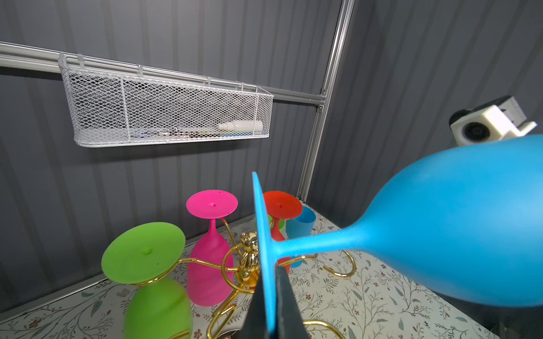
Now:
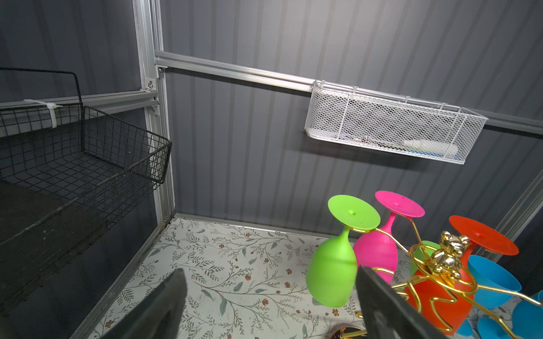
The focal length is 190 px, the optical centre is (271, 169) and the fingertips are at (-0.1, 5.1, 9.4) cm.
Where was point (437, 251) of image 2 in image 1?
[243, 252]
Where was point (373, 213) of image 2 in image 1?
[175, 239]
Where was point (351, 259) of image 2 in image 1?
[172, 301]
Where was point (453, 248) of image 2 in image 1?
[252, 247]
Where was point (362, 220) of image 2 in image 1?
[159, 259]
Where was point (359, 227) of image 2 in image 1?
[153, 275]
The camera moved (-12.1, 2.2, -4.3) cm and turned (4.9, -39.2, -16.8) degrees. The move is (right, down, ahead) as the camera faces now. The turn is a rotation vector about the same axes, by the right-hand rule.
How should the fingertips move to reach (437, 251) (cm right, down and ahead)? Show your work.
In image 1: (243, 252)
Lens distortion: small
Without the rotation = (243, 252) rotated by (-4.9, 39.2, 16.8) degrees = (352, 290)
Disparity in x = 352 - 437 = -85 px
Pixels from centre = 352 - 271 = 81 px
Depth = (focal length × move right - pixels from centre × move ahead) / disparity = (190 × (-12.1) - 81 × (-4.3)) / (-85) = (-2299 - (-348.3)) / (-85) = -1950.7 / (-85) = 22.9 cm
Right of the camera ≈ 20.0 cm
Down from the camera ≈ 9.2 cm
Offset = (right, down, depth) - fingertips = (20.0, 9.2, 22.9) - (-0.1, 5.1, 9.4) = (20.1, 4.1, 13.5) cm
Between the fingers? no
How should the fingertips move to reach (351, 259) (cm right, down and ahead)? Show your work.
In image 1: (172, 301)
Lens distortion: small
Without the rotation = (172, 301) rotated by (-4.9, 39.2, 16.8) degrees = (275, 290)
Disparity in x = 275 - 351 = -76 px
Pixels from centre = 275 - 271 = 4 px
Depth = (focal length × move right - pixels from centre × move ahead) / disparity = (190 × (-12.1) - 4 × (-4.3)) / (-76) = (-2299 - (-17.2)) / (-76) = -2281.8 / (-76) = 30.0 cm
Right of the camera ≈ 12.5 cm
Down from the camera ≈ 13.2 cm
Offset = (right, down, depth) - fingertips = (12.5, 13.2, 30.0) - (-0.1, 5.1, 9.4) = (12.6, 8.1, 20.6) cm
Between the fingers? no
